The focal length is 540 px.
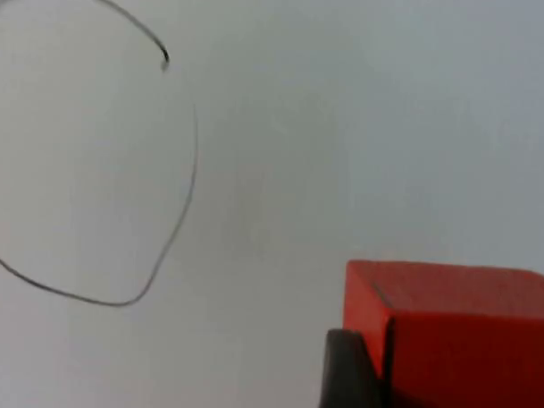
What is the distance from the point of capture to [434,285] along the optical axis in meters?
0.118

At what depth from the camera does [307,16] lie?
0.725 feet

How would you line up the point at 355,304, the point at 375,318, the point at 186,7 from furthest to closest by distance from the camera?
1. the point at 186,7
2. the point at 355,304
3. the point at 375,318

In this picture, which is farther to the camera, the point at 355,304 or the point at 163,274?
the point at 163,274

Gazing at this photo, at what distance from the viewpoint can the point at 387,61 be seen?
222 mm

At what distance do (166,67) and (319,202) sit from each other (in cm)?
8.2

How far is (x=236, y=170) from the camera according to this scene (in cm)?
22.2

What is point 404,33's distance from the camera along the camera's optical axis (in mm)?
222

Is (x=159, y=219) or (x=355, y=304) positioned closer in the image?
(x=355, y=304)

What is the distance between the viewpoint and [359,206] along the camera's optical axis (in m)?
0.224

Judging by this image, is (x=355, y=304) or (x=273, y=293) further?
(x=273, y=293)

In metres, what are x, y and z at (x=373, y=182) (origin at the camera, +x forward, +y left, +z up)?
(0.224, -0.042, 0.009)

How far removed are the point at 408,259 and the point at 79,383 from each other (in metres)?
0.145

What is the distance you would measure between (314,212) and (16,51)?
0.135 meters

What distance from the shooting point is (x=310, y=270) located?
22.4cm

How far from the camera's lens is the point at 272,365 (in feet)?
0.735

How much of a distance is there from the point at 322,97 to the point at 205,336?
0.109 meters

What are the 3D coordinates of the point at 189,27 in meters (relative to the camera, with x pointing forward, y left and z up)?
(0.221, 0.033, 0.070)

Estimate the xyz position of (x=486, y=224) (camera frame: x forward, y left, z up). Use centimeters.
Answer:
(22.5, -8.7, -0.8)

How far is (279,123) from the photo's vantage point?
0.222 metres

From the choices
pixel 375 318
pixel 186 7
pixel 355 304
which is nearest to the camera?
pixel 375 318

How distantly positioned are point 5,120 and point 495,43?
19.8cm
